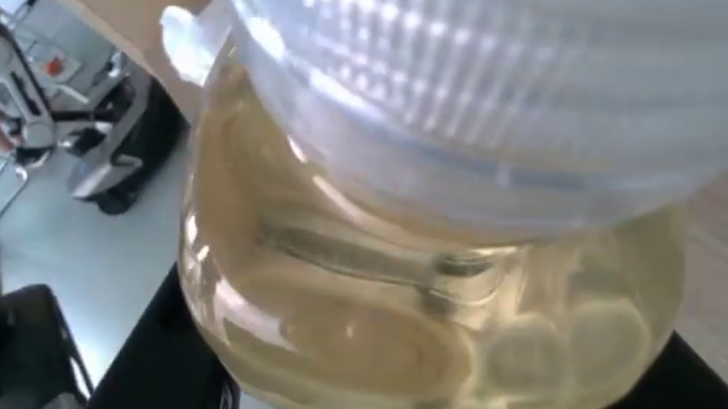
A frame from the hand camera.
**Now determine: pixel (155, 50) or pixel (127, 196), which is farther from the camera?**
It's pixel (127, 196).

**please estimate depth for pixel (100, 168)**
The depth is 1.82 meters.

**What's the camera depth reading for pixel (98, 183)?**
1.83 meters or so.

